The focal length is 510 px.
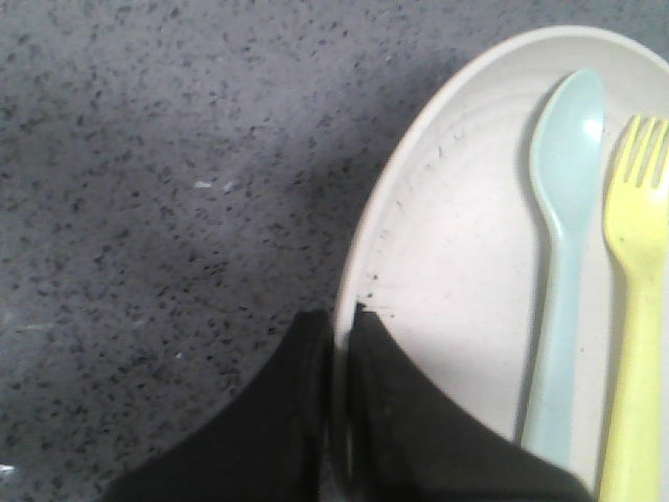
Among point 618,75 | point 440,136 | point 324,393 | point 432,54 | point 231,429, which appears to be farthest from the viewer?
point 432,54

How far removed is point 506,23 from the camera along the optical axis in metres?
0.23

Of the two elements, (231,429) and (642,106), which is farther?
(642,106)

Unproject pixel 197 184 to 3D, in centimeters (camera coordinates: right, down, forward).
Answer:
(-4.4, -1.4, 16.3)

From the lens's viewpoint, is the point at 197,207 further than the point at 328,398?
Yes

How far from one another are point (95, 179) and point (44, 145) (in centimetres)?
1.6

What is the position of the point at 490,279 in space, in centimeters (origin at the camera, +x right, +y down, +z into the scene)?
(4.8, 1.6, 16.0)

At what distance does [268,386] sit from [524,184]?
0.394ft

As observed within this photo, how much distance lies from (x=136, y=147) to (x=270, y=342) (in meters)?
0.07

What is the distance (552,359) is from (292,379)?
116 mm

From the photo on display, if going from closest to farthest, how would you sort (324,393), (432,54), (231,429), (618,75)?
(231,429) → (324,393) → (618,75) → (432,54)

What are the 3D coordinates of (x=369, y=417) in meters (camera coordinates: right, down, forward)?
(0.005, 0.029, 0.078)

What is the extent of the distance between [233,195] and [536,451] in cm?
12.7

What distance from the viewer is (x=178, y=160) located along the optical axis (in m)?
0.16

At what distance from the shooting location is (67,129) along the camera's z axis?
15.1cm

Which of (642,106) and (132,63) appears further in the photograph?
(642,106)

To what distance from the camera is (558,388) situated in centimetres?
17.0

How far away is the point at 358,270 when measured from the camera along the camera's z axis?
114 mm

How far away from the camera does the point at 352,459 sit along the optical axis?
10.0 centimetres

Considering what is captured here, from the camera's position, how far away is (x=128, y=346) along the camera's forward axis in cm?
14.9

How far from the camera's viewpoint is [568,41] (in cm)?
15.1

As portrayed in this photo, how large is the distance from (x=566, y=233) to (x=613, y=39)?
0.203 ft

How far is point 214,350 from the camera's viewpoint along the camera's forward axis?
15.9 centimetres
